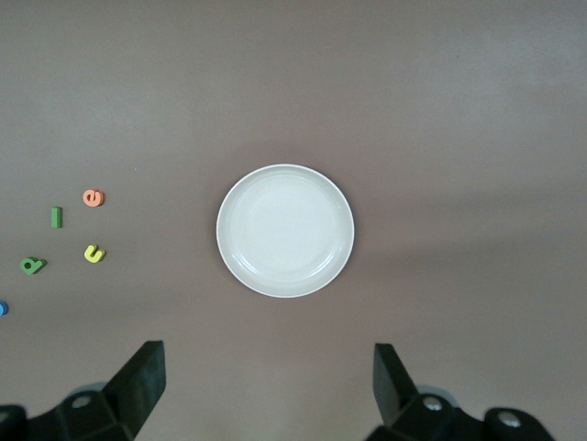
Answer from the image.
Report the depth value at the spot at (154,118). [centimetres] Reply in plain English.
=> In camera coordinates, the spot at (154,118) has a depth of 50cm.
Can you measure the spot at (285,279) to the spot at (154,118) in centimetres? Reply in plain English.
=> As the crow flies, the spot at (285,279) to the spot at (154,118) is 30cm.
Would the spot at (445,209) be more than 100cm from the camera in this shot? Reply YES or NO.
=> NO
Could you work out the distance between the spot at (207,408) and the spot at (73,239) in centimetres? Reply in plain English.
=> The straight-line distance between the spot at (207,408) and the spot at (73,239) is 35cm.
Quick one: depth of the spot at (56,59) in centimetres? Reply in plain English.
=> The distance from the camera to the spot at (56,59) is 48cm.
Depth estimate for the spot at (207,408), please. [centimetres] Reply in plain English.
=> The camera is separated from the spot at (207,408) by 60cm.
Compute the depth of the spot at (118,83) in camera coordinates. [centimetres] Reply in plain English.
=> Relative to the camera, the spot at (118,83) sits at a depth of 49cm.
What's the distance to the spot at (285,279) from the camera position in centimetres? Reply in plain English.
=> In camera coordinates, the spot at (285,279) has a depth of 54cm.
